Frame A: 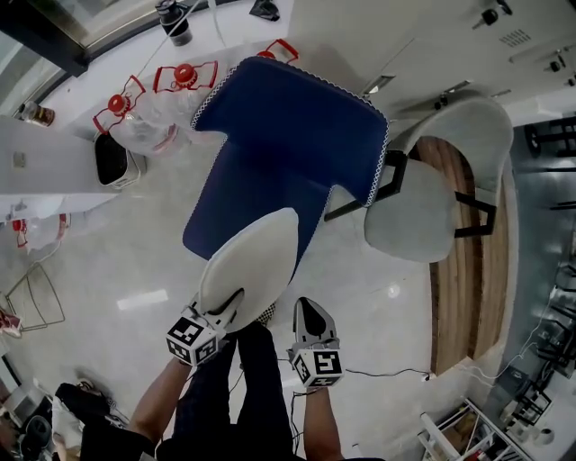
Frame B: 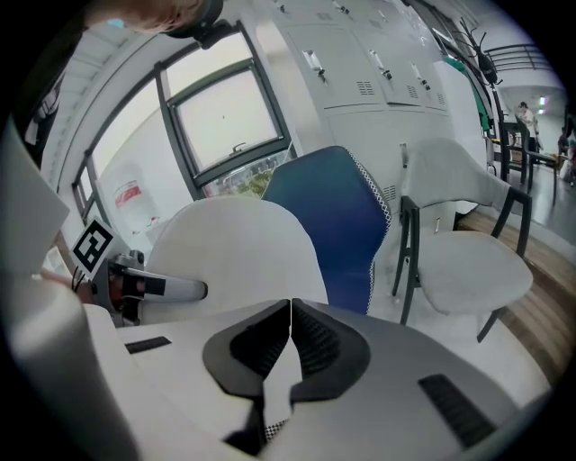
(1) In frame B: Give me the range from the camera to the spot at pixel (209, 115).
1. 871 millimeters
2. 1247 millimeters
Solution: 1.
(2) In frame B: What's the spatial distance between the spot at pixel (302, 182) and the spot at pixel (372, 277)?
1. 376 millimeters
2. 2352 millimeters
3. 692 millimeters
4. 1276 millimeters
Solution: 1.
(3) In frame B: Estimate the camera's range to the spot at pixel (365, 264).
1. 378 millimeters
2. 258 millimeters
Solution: 1.
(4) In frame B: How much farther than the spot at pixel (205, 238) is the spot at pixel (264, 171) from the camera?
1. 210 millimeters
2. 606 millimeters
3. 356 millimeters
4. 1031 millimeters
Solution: 4.
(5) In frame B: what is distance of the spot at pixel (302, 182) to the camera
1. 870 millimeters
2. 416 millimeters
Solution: 2.
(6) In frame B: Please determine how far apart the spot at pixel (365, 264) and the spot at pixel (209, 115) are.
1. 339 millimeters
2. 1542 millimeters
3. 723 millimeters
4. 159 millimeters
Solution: 2.
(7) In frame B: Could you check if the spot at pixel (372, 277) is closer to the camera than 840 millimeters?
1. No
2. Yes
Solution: 2.
